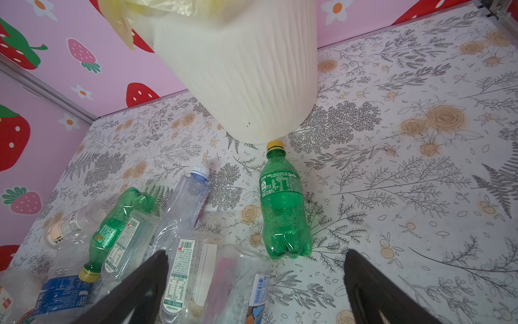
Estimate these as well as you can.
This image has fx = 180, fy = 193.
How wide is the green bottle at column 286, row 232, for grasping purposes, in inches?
2.2 in
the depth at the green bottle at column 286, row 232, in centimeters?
21.3 cm
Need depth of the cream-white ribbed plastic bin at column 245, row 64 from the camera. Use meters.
0.212 m
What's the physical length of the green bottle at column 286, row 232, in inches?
6.4 in
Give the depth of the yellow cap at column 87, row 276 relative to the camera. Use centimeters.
31.6 cm
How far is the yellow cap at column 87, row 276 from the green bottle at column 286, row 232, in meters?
0.364 m
